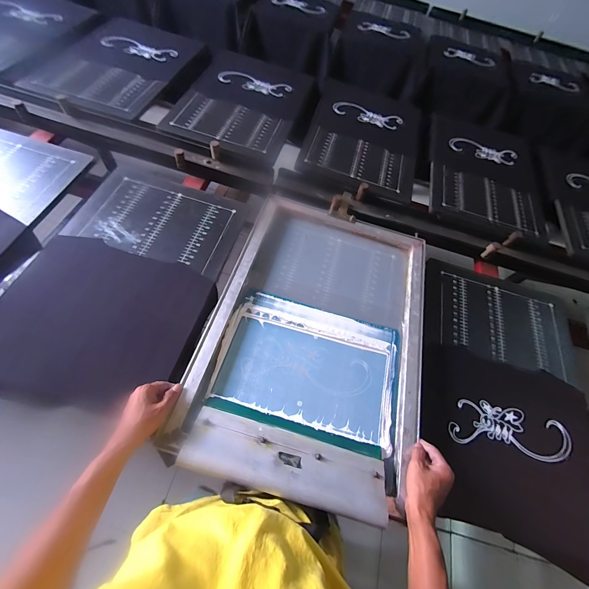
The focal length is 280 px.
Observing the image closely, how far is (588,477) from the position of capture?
661 millimetres

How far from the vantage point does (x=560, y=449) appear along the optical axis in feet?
1.978

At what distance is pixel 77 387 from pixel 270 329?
0.525m

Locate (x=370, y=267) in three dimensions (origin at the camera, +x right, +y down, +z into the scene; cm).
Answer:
(20.5, -7.3, 74.9)

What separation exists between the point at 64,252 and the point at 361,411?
0.778 meters

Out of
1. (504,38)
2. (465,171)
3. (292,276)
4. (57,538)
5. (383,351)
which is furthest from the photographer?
(504,38)

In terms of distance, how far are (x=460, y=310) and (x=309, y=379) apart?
0.446 m

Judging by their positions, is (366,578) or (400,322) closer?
(400,322)

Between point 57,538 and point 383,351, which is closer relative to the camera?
point 57,538

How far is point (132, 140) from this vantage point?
89.5cm

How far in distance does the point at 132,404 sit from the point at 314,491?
32.4 cm

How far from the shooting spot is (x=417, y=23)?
150.5 cm

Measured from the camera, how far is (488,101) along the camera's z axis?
1379 millimetres

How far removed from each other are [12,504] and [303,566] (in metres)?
1.484

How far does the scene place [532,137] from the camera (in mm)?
1449

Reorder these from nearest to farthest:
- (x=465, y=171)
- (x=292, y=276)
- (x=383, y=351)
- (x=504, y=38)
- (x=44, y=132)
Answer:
1. (x=383, y=351)
2. (x=292, y=276)
3. (x=44, y=132)
4. (x=465, y=171)
5. (x=504, y=38)

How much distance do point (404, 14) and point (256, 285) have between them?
1.852 m

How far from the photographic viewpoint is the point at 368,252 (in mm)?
765

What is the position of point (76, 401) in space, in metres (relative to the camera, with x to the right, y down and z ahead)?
(-0.558, 0.274, 0.713)

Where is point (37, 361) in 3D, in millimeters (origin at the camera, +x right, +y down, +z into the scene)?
(-604, 157, 656)

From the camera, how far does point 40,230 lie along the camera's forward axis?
705 millimetres

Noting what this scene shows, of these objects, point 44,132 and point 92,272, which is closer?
point 92,272

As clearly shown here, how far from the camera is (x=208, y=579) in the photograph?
0.264m
